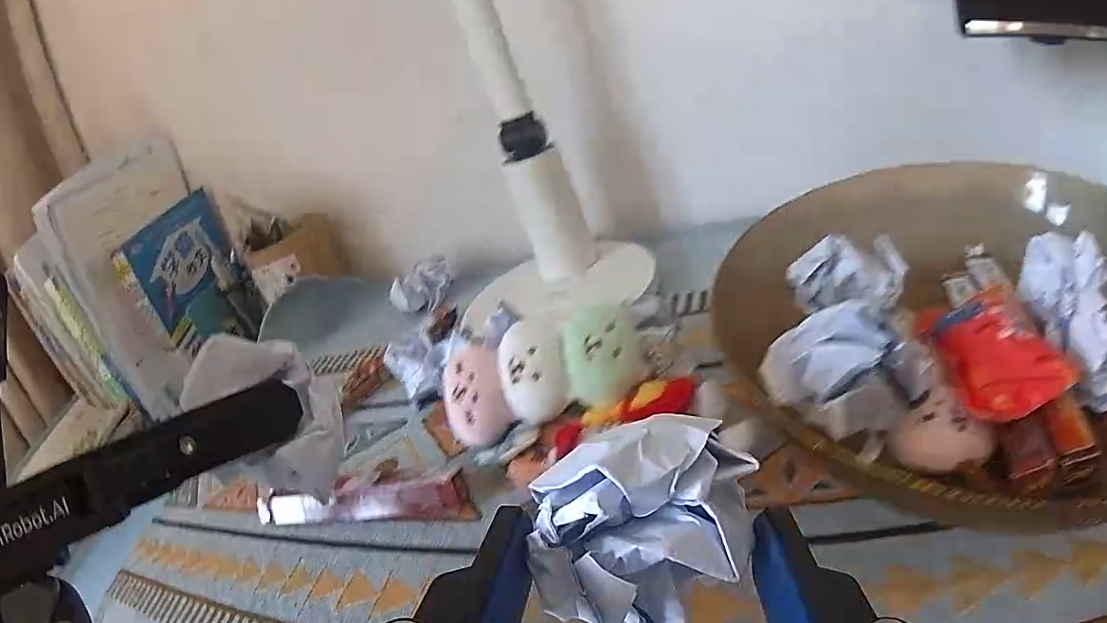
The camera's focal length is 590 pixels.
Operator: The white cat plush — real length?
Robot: 5.5 centimeters.
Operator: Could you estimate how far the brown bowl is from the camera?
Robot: 32.8 centimeters.
